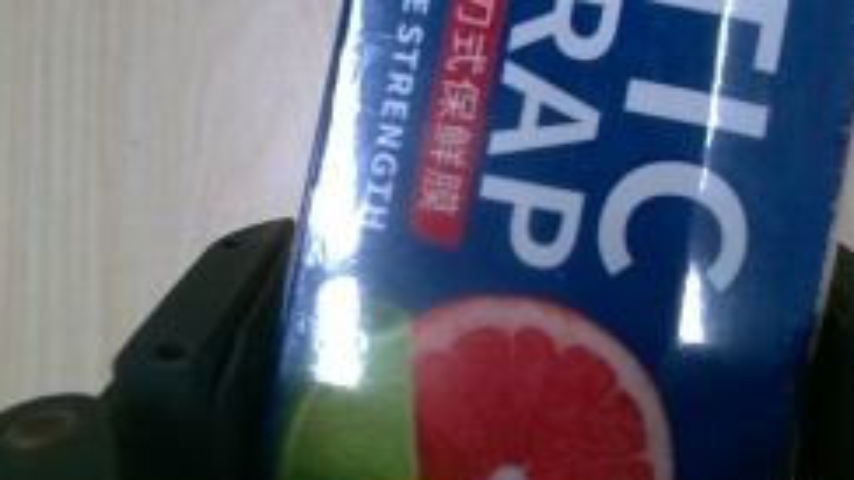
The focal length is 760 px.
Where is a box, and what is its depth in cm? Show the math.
Position in the image: (554, 296)
Endpoints: (313, 174), (825, 271)
Apparent size = sqrt((825 - 313)**2 + (271 - 174)**2) = 521 px
Physical size ~ 5.1 cm
Depth = focal length * physical size / apparent size = 760 * 5.1 / 521 = 7.4 cm
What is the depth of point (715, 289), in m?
0.073
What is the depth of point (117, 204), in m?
0.218
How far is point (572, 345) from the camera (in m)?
0.073
